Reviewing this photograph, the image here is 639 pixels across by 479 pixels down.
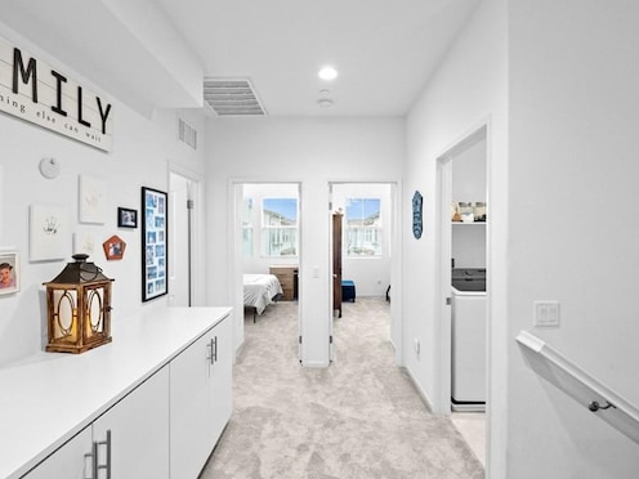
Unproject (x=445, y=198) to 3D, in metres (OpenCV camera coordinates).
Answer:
(0.96, -0.31, 2.79)

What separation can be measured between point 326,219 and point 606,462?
288cm

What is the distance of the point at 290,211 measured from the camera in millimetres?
8090

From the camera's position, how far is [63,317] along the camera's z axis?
1.70 m

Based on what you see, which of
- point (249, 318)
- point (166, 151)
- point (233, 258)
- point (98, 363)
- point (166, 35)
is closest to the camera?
point (98, 363)

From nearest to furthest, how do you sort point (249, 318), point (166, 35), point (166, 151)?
point (166, 35)
point (166, 151)
point (249, 318)

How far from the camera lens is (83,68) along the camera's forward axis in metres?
1.95

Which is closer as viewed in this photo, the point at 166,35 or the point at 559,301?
the point at 559,301

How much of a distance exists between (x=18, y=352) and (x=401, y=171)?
3.38 metres

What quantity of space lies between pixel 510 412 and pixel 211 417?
1644 mm

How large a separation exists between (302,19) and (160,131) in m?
1.44

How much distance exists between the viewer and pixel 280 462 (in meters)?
2.24

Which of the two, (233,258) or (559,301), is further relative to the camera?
(233,258)

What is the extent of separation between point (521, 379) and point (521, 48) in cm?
152

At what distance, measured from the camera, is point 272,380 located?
139 inches

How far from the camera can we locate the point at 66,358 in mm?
1586

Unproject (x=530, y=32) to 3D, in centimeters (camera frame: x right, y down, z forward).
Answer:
(96, -94, 165)

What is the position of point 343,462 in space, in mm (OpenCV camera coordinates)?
(147, 1366, 2242)

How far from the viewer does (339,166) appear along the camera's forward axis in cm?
391

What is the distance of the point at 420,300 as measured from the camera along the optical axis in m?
3.26

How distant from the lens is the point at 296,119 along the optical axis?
3.92m

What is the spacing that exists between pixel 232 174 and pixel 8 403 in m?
3.06

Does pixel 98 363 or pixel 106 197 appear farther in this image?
pixel 106 197
